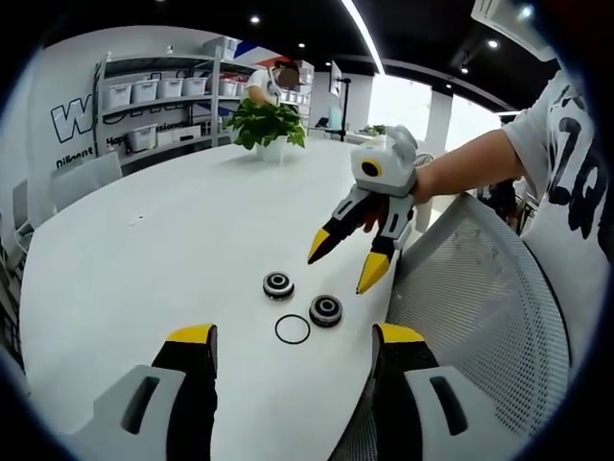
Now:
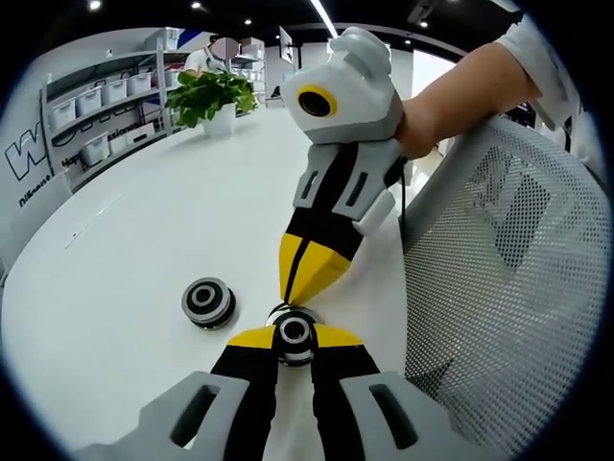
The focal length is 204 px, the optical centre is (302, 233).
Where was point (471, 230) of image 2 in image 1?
[438, 271]
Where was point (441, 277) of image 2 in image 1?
[415, 297]
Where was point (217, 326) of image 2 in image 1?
[282, 297]
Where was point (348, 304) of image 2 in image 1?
[355, 300]
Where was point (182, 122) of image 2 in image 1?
[240, 142]
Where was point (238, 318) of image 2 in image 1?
[293, 296]
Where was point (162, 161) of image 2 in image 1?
[221, 174]
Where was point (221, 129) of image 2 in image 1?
[273, 155]
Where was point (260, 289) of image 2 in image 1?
[307, 283]
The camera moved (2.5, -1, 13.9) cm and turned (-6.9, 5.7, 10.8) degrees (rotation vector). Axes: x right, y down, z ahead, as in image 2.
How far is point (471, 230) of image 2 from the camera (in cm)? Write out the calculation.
Match in image 1: (438, 271)
Lens distortion: too large to triangulate
Depth ≈ 14.9 cm
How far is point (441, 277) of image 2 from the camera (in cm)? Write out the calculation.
Match in image 1: (415, 297)
Lens distortion: too large to triangulate
Depth ≈ 16.6 cm
